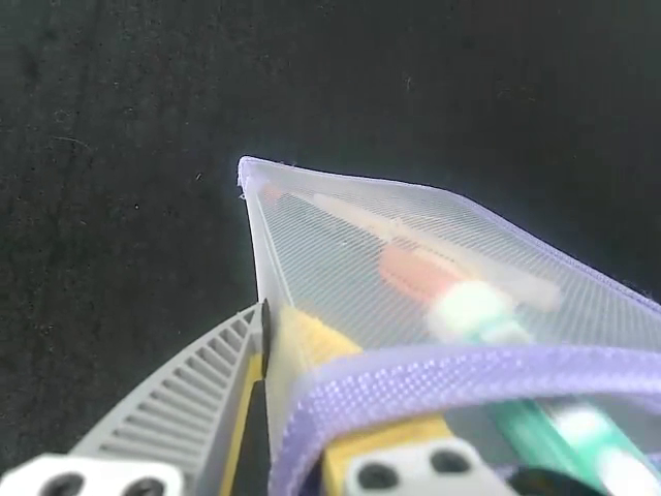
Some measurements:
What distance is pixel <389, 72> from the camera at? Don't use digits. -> Two hundred ninety-four millimetres
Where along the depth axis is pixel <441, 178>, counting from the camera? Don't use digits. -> Two hundred ninety-five millimetres
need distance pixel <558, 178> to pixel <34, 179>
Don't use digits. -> Three hundred seventeen millimetres
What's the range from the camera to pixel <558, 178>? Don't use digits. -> Three hundred six millimetres
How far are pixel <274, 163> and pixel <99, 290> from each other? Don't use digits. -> One hundred twenty-two millimetres
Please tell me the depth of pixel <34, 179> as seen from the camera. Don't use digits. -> Two hundred sixty-three millimetres
